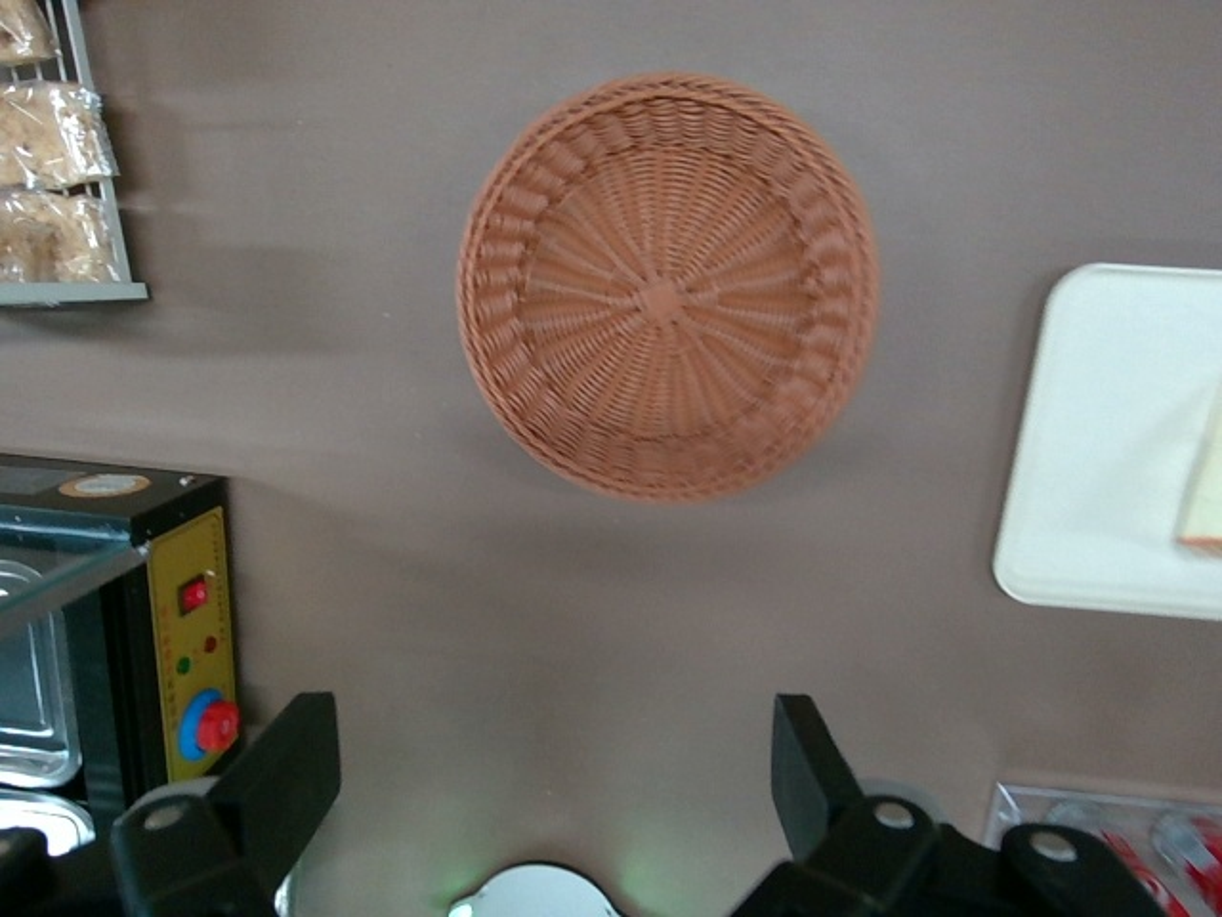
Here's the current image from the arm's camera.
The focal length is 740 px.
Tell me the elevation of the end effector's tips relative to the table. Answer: 17.5 inches
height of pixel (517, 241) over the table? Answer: 0.8 inches
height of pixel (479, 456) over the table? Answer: 0.0 inches
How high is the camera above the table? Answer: 23.2 inches
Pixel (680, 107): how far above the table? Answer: 1.9 inches
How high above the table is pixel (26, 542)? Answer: 4.6 inches
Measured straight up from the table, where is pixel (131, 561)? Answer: 4.6 inches
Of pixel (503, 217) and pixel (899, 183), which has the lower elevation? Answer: Pixel (899, 183)
